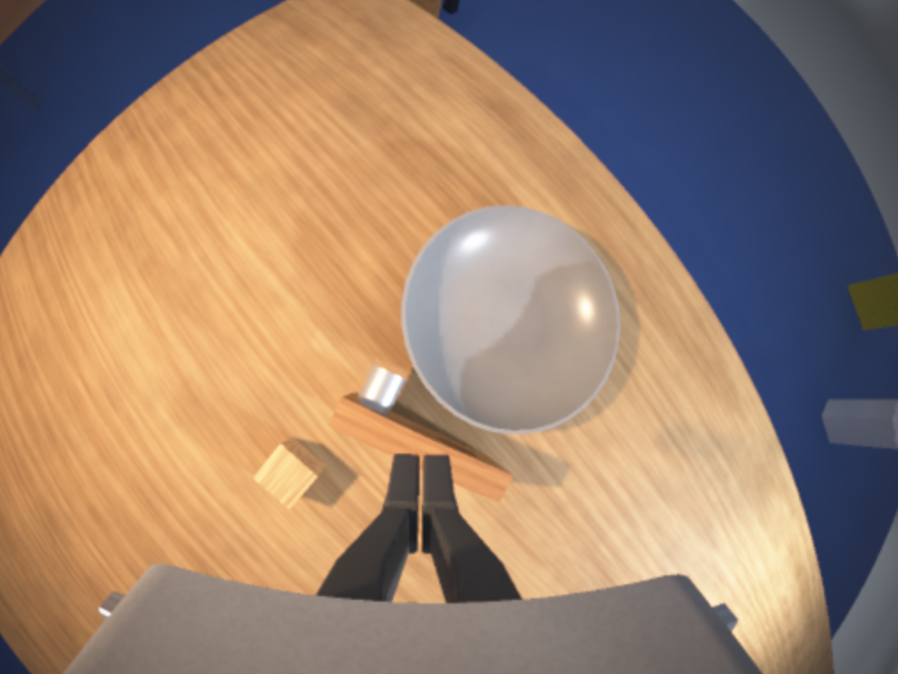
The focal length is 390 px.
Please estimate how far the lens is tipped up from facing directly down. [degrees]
10

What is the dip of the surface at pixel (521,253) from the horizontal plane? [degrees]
31

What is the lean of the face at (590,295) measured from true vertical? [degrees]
44

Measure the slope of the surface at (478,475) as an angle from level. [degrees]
0

